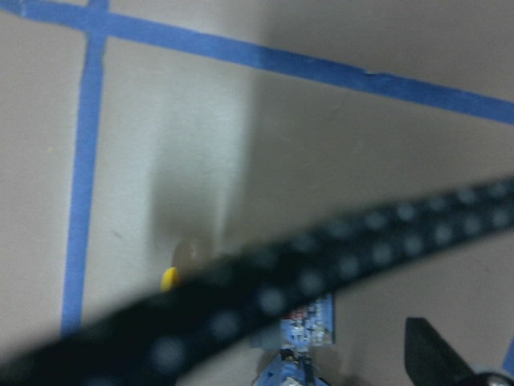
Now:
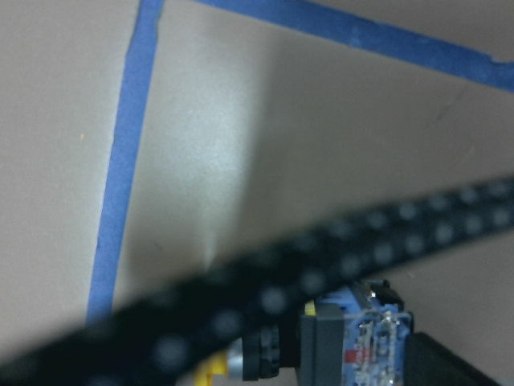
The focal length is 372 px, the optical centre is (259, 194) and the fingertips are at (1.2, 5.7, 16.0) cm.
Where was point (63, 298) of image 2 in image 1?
[43, 283]
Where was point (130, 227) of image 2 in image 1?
[94, 220]
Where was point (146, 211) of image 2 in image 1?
[106, 207]
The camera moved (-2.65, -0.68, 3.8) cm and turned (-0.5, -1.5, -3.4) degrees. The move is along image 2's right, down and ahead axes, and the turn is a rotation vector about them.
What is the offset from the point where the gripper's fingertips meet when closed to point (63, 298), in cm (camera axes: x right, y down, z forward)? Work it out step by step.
Match in image 1: (43, 283)
Lens distortion: small
Corrected for the turn = (43, 283) rotated by (0.5, 1.5, 3.4) degrees = (52, 266)
Disparity in y = 266 - 298 = -32 px
Pixels from centre = 266 - 194 = 72 px
Depth = (focal length · move down - pixels from centre · move ahead) / disparity = (372 · (-0.68) - 72 · 3.8) / (-32) = (-252.96 - 273.6) / (-32) = -526.56 / (-32) = 16.5 cm
Right of the camera = (x - centre x) · depth / focal length = (63 - 259) · 16.5 / 372 = -8.7 cm
Down from the camera = (y - centre y) · depth / focal length = (298 - 194) · 16.5 / 372 = 4.6 cm
From the fingertips = (right, down, depth) - fingertips = (-8.7, 4.6, 16.5) - (1.2, 5.7, 16.0) = (-9.9, -1.1, 0.5) cm
Between the fingers? no
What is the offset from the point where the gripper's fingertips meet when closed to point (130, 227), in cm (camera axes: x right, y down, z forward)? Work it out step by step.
Match in image 1: (94, 220)
Lens distortion: small
Corrected for the turn = (94, 220) rotated by (0.5, 1.5, 3.4) degrees = (104, 207)
Disparity in x = 104 - 130 = -26 px
Pixels from centre = 104 - 259 = -155 px
Depth = (focal length · move right - pixels from centre · move ahead) / disparity = (372 · (-2.65) - (-155) · 3.8) / (-26) = (-985.8 - (-589)) / (-26) = -396.8 / (-26) = 15.3 cm
Right of the camera = (x - centre x) · depth / focal length = (130 - 259) · 15.3 / 372 = -5.3 cm
Down from the camera = (y - centre y) · depth / focal length = (227 - 194) · 15.3 / 372 = 1.4 cm
From the fingertips = (right, down, depth) - fingertips = (-5.3, 1.4, 15.3) - (1.2, 5.7, 16.0) = (-6.5, -4.3, -0.7) cm
Between the fingers? no
